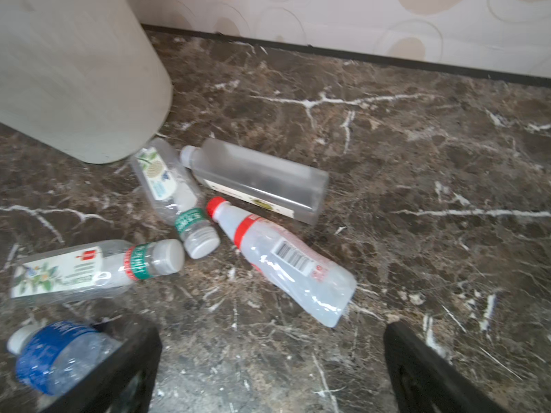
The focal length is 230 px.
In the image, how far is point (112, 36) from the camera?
275 mm

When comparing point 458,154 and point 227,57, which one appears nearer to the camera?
point 458,154

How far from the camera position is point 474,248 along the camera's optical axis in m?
0.27

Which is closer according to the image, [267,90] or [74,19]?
[74,19]

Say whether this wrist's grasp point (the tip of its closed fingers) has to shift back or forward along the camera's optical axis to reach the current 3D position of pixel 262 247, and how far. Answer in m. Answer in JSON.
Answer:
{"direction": "forward", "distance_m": 0.162}

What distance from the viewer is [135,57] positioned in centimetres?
31.4

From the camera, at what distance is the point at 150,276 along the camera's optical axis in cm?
28.1

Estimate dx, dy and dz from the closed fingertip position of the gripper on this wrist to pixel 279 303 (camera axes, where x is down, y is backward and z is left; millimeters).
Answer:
(62, -191, -7)

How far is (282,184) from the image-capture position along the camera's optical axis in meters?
0.27

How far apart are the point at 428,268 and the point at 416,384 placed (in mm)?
237

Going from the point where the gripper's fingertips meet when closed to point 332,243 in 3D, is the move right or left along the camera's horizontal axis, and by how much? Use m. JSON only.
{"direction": "right", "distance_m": 0.075}

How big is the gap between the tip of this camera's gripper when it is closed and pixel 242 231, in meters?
0.18

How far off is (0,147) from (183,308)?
0.49m

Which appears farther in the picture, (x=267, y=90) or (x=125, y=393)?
(x=267, y=90)

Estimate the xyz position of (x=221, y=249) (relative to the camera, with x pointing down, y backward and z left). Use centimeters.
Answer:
(5.5, -31.6, 7.3)

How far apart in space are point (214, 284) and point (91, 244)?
0.520ft

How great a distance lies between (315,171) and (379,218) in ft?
0.34

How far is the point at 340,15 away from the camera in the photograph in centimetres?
37.2

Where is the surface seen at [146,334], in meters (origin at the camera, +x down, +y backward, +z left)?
(0.047, -0.090, 0.051)

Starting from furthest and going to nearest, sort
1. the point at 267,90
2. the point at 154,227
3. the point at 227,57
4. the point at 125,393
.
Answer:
the point at 227,57 → the point at 267,90 → the point at 154,227 → the point at 125,393

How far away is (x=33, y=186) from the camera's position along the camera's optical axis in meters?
0.40

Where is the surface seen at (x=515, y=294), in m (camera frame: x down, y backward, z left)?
(0.090, -0.255, -0.261)

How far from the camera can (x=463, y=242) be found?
0.28m

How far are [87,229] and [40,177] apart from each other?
155 mm

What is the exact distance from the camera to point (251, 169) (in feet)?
0.94

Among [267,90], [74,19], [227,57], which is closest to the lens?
[74,19]

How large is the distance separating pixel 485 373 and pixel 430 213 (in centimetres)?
16.1
